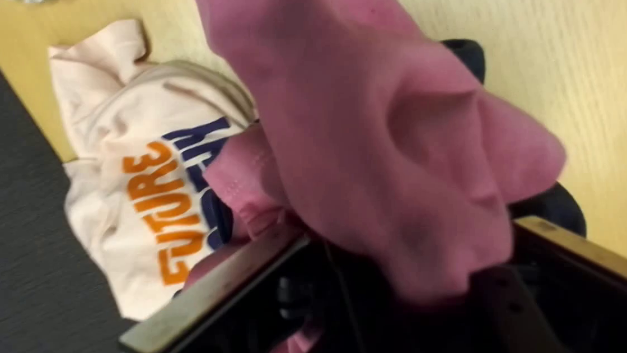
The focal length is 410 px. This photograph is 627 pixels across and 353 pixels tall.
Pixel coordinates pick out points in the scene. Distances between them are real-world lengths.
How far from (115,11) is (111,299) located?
43.72 inches

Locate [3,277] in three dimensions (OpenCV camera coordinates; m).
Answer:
(-0.907, 0.294, 1.178)

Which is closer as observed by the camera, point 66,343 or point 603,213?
point 603,213

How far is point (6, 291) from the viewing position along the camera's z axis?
3.908 ft

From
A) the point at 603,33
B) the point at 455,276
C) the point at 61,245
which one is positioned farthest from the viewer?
the point at 61,245

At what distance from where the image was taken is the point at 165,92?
1.040 feet

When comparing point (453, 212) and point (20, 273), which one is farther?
point (20, 273)

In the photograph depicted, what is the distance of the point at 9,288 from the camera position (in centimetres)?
118.8

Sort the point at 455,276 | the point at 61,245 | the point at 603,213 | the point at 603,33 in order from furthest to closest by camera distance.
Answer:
the point at 61,245 > the point at 603,213 > the point at 603,33 > the point at 455,276

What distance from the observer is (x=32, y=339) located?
1.242m

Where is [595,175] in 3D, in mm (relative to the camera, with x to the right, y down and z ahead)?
(235, -1, 348)

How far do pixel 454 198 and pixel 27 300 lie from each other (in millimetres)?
1452

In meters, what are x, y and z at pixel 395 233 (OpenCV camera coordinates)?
(0.021, 0.015, 0.108)

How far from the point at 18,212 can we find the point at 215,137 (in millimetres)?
1091

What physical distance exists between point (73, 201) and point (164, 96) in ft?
0.445

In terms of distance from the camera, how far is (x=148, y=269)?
1.195 feet

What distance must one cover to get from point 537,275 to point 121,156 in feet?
1.041

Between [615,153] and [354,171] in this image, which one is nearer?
[354,171]

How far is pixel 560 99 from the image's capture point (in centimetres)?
32.7

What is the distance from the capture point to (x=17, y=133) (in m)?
1.062

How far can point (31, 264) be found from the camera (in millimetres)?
1167

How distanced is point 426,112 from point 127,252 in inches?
12.72

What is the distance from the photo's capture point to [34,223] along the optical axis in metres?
1.131
